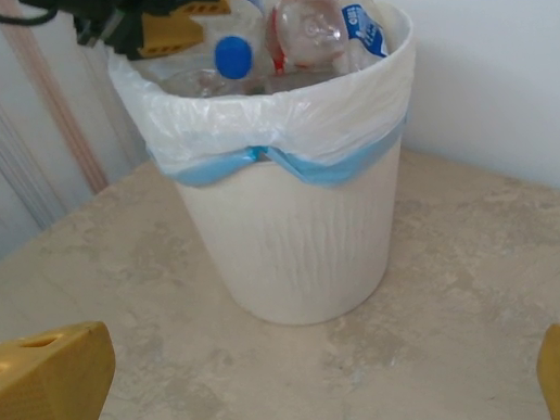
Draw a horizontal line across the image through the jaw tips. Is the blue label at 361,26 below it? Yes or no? No.
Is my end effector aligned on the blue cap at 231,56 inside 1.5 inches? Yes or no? No.
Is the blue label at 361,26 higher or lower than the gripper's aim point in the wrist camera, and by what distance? 1.2 inches up.
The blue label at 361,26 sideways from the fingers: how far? 1.2 inches to the right.
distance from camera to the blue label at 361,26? Roughly 15.4 inches.
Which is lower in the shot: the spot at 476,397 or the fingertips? The spot at 476,397.
